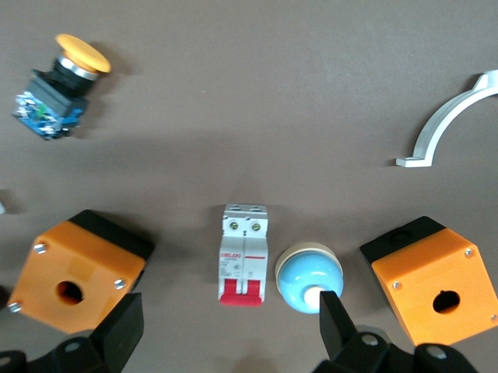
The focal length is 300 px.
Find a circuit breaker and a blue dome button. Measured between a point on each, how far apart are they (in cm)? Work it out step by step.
Circuit breaker: at (243, 253), depth: about 22.2 cm
Blue dome button: at (309, 278), depth: about 25.7 cm
Gap in the image plane: about 6.3 cm
Depth gap = 25.7 - 22.2 = 3.5 cm
Straight-line distance = sqrt(gap in the image plane^2 + depth gap^2) = sqrt(6.3^2 + 3.5^2) = 7.2 cm
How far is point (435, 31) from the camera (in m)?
0.242
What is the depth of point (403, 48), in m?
0.245
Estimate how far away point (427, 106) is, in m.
0.256
